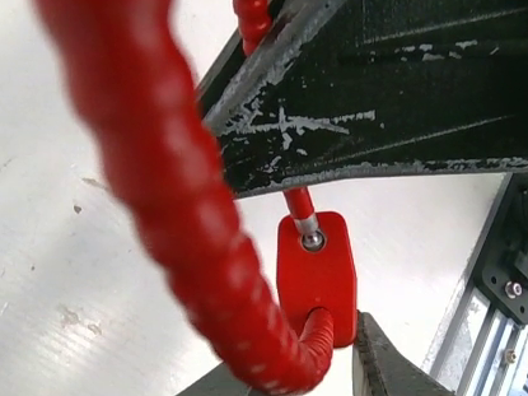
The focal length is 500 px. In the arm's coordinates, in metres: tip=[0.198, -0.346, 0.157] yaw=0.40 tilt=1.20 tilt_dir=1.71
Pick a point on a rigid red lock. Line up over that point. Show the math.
Rigid red lock: at (318, 278)
Spot straight below the gripper: (183, 352)
Gap right in the image ≈ -0.016 m (as if seen from straight overhead; perspective puts the point's pixel right of the landing spot)
Gap up in the image ≈ 0.008 m
Image right, in the arm's axes = (cos(yaw), sin(yaw)) = (cos(0.40), sin(0.40)) = (0.921, 0.389)
Image up, in the arm's axes = (-sin(yaw), cos(yaw)) = (-0.389, 0.921)
Move = gap right × image right + gap up × image up = -0.016 × (0.921, 0.389) + 0.008 × (-0.389, 0.921) = (-0.018, 0.001) m
Target = tip + move = (0.198, -0.346) + (-0.018, 0.001) = (0.180, -0.345) m
Length of the move = √((-0.018)² + 0.001²) = 0.018 m
Lined up before the move (within 0.02 m)? 0.018 < 0.02, so yes
